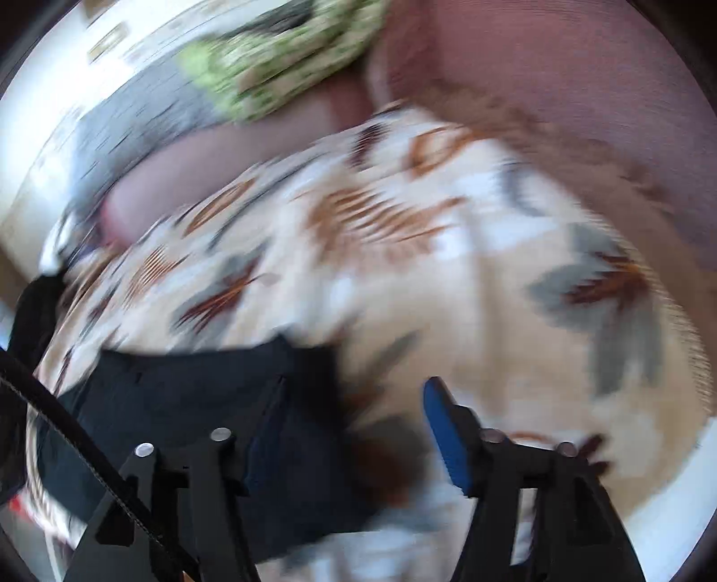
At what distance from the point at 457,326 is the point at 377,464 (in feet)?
0.304

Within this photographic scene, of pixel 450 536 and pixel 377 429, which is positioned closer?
pixel 450 536

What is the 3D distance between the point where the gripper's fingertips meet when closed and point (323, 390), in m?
0.036

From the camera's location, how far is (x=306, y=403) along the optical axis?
15.0cm

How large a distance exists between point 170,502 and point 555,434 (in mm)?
168

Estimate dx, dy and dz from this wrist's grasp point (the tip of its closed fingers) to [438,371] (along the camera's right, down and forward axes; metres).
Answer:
(0.046, -0.001, 0.018)

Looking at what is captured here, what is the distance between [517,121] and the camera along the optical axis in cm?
29.3

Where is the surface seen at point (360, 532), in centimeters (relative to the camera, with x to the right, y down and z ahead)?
(0.4, 11.6, 10.7)

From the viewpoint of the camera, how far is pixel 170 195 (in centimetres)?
52.4

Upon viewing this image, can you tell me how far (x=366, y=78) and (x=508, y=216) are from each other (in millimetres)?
522

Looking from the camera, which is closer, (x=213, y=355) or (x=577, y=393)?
(x=577, y=393)

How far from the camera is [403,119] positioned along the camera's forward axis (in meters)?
0.407

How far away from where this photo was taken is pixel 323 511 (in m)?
0.114

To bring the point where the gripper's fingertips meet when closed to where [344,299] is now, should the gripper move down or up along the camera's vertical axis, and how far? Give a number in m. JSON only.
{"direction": "up", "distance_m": 0.043}

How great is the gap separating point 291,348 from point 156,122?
64.2 cm

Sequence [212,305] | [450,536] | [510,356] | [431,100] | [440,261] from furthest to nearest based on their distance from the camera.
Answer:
1. [431,100]
2. [212,305]
3. [440,261]
4. [510,356]
5. [450,536]

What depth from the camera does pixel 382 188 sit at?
0.291m

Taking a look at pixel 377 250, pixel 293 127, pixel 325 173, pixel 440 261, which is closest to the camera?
pixel 440 261

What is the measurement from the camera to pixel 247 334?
8.32 inches

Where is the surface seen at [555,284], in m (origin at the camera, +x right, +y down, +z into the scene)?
(0.140, -0.017, 0.154)

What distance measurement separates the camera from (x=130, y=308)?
1.052ft

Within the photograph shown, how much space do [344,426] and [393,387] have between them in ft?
0.117

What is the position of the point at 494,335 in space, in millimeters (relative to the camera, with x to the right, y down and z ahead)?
(83, 16, 149)

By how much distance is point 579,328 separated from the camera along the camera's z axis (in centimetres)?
13.0

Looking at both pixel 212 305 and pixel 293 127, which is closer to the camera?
pixel 212 305

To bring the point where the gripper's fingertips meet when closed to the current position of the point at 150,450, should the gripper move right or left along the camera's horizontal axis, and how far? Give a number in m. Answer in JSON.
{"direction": "left", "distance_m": 0.063}
